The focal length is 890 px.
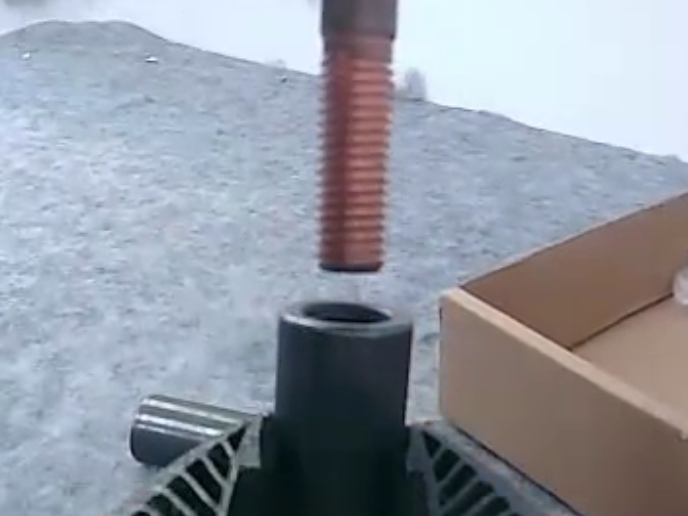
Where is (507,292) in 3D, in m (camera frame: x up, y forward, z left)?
(-0.009, 0.242, -0.045)

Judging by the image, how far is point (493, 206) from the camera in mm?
370

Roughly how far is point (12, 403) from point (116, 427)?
0.032 metres

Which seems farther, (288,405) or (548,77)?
(548,77)

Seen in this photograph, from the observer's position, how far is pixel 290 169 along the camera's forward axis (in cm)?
39.8

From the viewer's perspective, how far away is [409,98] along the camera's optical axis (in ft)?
1.643

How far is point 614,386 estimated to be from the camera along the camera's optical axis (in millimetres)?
188

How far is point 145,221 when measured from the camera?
35.0 cm

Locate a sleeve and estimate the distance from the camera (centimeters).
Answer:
(341, 415), 11.8 centimeters

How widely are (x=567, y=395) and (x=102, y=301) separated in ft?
0.538

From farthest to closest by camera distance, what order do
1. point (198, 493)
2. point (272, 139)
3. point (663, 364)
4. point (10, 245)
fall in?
point (272, 139) → point (10, 245) → point (663, 364) → point (198, 493)

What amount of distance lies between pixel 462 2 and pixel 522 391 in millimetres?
301

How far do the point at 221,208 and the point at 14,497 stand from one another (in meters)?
0.169

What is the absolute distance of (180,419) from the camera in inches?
8.49

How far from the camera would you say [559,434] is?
0.203m

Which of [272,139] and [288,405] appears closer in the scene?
[288,405]

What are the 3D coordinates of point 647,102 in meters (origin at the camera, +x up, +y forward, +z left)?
(0.074, 0.422, -0.145)

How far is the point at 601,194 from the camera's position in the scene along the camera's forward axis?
381 millimetres
